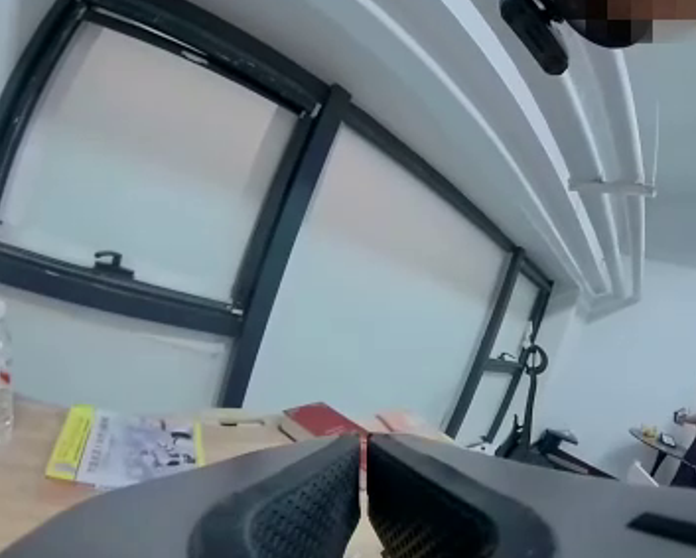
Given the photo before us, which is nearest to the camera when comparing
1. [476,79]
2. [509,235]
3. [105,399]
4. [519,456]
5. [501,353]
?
[105,399]

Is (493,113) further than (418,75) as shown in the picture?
Yes

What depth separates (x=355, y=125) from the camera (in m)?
1.10

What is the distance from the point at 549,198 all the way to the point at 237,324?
1692 millimetres

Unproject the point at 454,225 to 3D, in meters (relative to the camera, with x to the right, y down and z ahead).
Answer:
(0.605, -0.307, 1.626)

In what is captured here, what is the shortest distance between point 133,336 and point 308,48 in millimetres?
1068

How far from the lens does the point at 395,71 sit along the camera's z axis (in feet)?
2.65

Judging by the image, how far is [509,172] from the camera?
1264 millimetres

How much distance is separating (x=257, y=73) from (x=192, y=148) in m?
0.31

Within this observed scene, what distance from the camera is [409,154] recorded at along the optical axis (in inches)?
50.00

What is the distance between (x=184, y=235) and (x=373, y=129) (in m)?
0.83

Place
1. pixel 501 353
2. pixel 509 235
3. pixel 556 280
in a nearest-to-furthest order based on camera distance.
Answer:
pixel 509 235 < pixel 501 353 < pixel 556 280

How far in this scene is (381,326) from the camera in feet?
4.69

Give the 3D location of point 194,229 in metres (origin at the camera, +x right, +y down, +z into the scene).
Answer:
(-0.496, -0.161, 0.899)

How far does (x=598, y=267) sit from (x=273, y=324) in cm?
265.3

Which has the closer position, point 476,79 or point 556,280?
point 476,79

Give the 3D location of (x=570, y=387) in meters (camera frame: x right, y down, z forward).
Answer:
(2.361, 1.145, 2.586)

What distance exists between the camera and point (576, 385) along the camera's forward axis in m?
2.55

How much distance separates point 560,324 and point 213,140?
3113mm

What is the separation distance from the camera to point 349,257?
4.094 ft

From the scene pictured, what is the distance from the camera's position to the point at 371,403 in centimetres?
150.2

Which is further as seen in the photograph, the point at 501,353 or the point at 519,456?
the point at 501,353

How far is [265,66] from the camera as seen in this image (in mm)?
833
